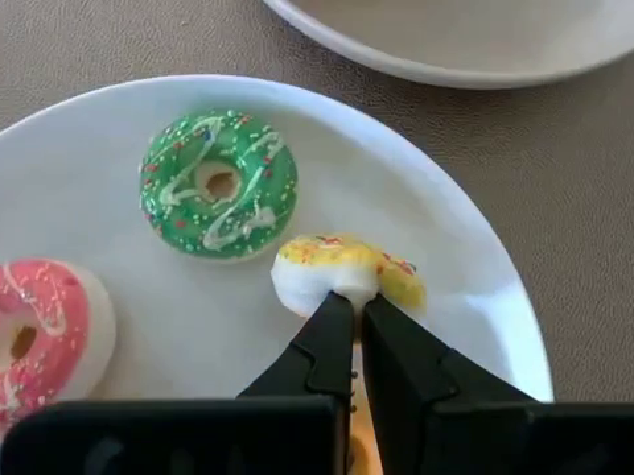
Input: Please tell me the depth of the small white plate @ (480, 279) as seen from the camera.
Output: 5.2 inches
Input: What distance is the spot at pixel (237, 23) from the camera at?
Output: 6.4 inches
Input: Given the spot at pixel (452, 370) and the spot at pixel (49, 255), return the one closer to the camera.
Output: The spot at pixel (452, 370)
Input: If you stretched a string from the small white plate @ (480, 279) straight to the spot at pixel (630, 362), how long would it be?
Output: 2.7 inches
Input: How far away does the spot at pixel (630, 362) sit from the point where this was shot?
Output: 5.8 inches
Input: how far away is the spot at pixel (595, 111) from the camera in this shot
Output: 6.4 inches
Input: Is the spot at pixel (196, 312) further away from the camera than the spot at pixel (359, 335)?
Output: Yes
